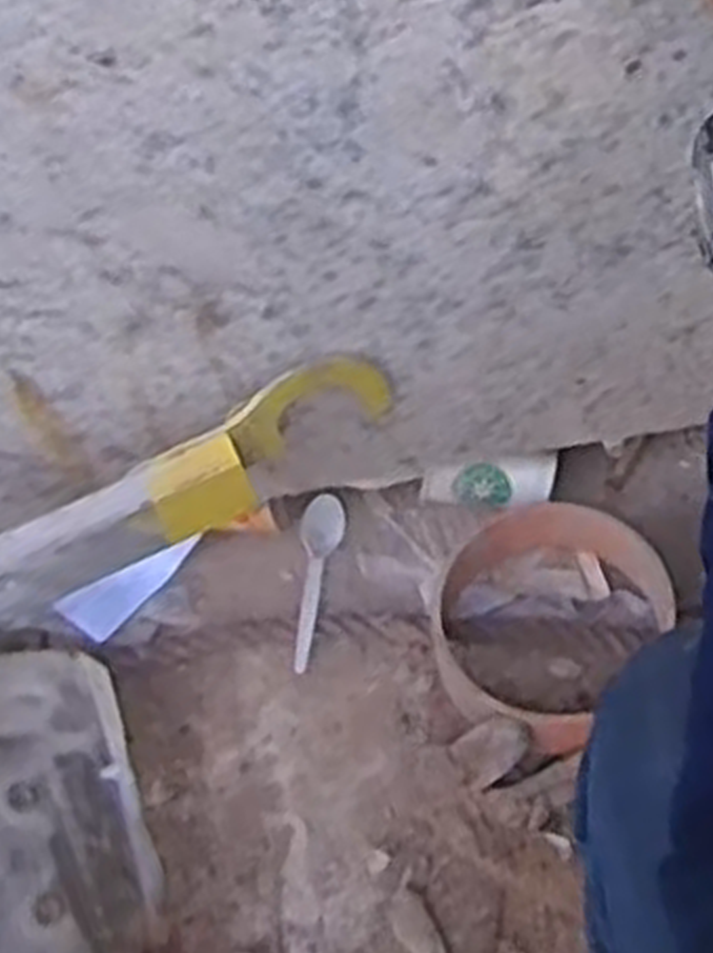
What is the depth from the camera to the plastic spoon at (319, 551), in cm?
94.2
